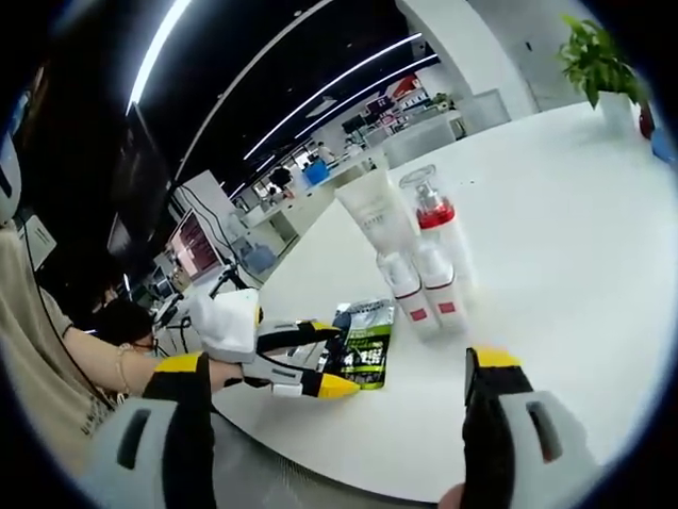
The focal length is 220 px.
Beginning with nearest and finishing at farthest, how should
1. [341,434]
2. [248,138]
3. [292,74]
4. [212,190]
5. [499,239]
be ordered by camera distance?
1. [341,434]
2. [499,239]
3. [292,74]
4. [212,190]
5. [248,138]

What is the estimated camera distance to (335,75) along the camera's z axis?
11.365 feet

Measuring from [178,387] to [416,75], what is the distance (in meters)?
5.92

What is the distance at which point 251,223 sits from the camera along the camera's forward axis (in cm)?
375.1

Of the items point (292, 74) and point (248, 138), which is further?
point (248, 138)

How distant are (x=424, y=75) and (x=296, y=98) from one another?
9.871 feet

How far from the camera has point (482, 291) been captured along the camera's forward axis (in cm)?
23.5

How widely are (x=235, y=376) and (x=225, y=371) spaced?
0.044 feet

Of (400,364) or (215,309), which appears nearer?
(215,309)

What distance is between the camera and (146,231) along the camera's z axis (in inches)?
24.60

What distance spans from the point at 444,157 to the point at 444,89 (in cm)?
492.8

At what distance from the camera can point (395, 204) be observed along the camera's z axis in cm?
20.9

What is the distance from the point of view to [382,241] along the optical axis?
23.0 cm

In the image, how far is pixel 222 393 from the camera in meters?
0.35

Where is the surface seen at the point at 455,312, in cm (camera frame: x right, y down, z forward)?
(11.3, 5.6, 19.2)

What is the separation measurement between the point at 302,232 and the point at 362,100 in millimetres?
3856

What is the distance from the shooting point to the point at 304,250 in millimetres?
797

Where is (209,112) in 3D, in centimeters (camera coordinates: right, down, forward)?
(-197.3, -217.1, 247.6)

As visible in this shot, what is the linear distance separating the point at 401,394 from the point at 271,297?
0.50 meters

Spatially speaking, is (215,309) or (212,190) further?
(212,190)

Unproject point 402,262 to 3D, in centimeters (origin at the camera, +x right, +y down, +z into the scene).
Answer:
(5.7, 0.7, 19.3)

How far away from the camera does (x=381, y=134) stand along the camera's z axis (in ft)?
10.60

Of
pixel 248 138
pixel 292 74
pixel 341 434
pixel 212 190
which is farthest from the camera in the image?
pixel 248 138
